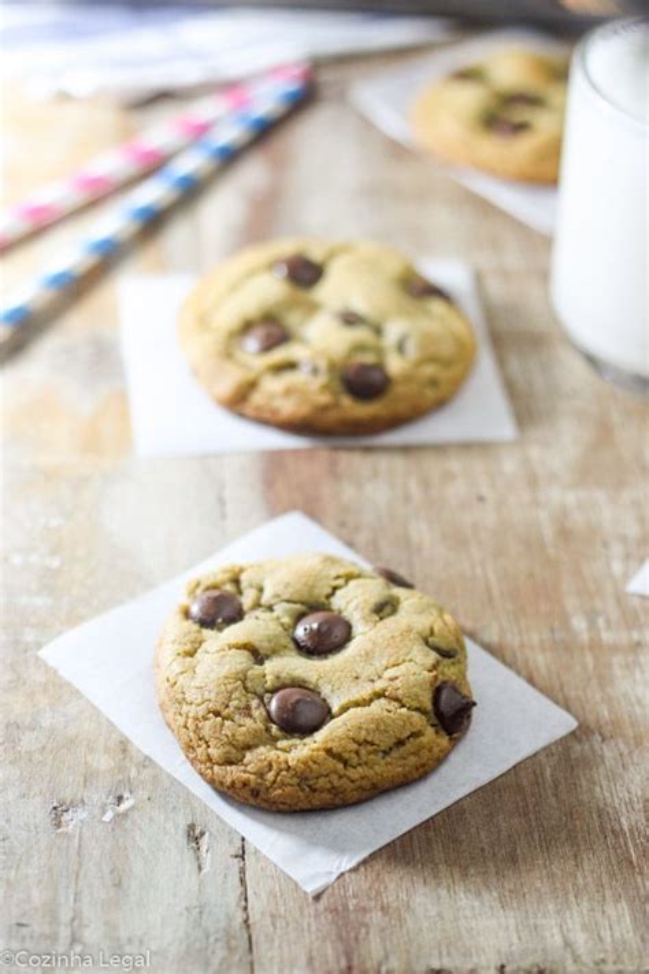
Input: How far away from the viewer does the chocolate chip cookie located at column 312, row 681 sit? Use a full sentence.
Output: Looking through the camera, the chocolate chip cookie located at column 312, row 681 is about 52.0 cm away.
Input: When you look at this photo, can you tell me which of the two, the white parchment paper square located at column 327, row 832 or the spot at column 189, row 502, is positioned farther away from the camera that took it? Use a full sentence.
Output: Looking at the white parchment paper square located at column 327, row 832 and the spot at column 189, row 502, the one further back is the spot at column 189, row 502.
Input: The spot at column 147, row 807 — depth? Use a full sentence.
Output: In camera coordinates, the spot at column 147, row 807 has a depth of 51.2 cm.
